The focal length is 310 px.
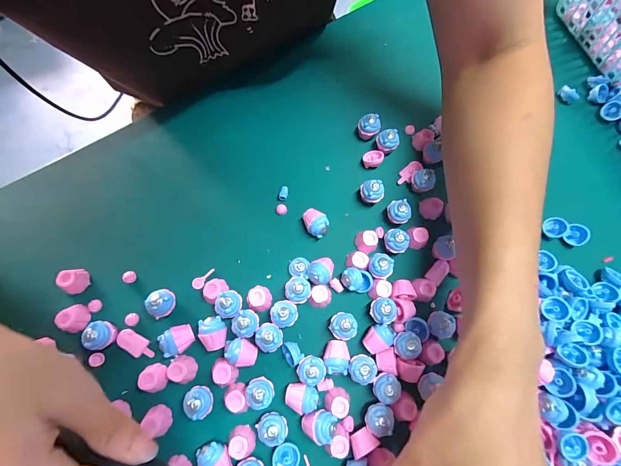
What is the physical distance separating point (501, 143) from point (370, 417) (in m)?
0.208

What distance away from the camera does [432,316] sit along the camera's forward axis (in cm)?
24.3

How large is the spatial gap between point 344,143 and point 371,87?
7.6 cm

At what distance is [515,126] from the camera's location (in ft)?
0.662

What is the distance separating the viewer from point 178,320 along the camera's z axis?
0.247 metres

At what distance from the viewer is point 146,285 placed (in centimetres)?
25.5

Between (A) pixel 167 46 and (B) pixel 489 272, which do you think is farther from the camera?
(A) pixel 167 46

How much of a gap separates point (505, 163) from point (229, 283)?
0.221m

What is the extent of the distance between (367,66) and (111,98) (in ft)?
4.044

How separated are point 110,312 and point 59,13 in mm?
204

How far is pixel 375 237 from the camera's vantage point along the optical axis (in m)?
0.264

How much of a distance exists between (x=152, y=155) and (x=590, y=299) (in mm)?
403

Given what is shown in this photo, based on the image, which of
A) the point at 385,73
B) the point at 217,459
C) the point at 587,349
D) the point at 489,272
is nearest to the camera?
the point at 489,272

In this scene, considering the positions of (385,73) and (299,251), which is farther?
(385,73)

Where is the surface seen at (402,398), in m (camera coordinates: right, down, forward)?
(0.068, 0.122, 0.225)

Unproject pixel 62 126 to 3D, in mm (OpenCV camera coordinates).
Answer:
(-907, -390, 1119)

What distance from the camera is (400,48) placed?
337 millimetres

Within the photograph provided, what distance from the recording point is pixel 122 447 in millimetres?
165

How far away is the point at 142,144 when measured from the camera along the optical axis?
298 mm

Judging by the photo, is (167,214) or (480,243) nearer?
(480,243)

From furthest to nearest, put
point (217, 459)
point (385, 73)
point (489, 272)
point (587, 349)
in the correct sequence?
point (385, 73)
point (587, 349)
point (217, 459)
point (489, 272)

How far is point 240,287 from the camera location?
10.12 inches

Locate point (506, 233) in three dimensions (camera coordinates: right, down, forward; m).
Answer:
(0.114, 0.000, 0.178)
